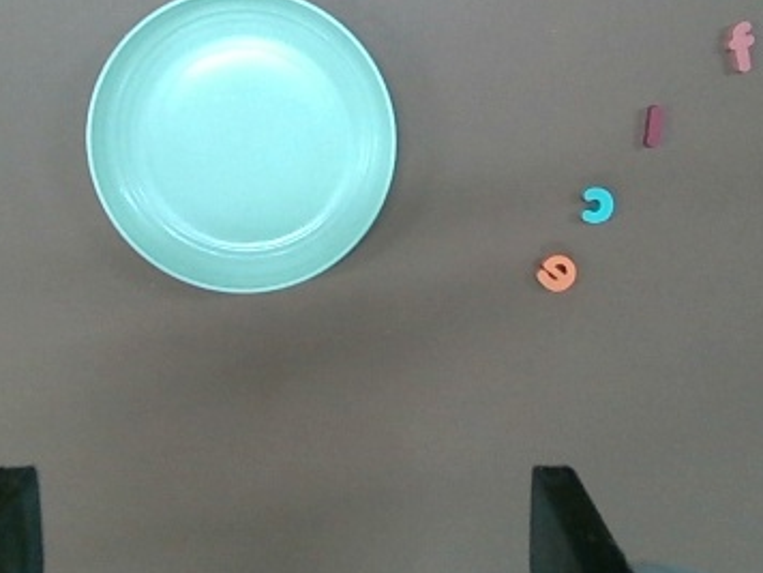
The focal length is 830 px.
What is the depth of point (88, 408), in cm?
58.0
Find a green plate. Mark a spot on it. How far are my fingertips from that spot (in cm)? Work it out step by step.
Where the fingertips would meet: pixel (289, 484), depth ≈ 16.4 cm
Green plate: pixel (241, 140), depth ≈ 54.9 cm
Forward = object depth - fingertip depth = 54.9 - 16.4 = 38.5 cm
Right of the fingertips ≈ -5.6 cm
Down from the fingertips ≈ -8.2 cm
Distance = sqrt(forward^2 + right^2 + down^2) = sqrt(38.5^2 + (-5.6)^2 + (-8.2)^2) = 39.8 cm
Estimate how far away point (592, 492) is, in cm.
60.6
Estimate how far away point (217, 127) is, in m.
0.547
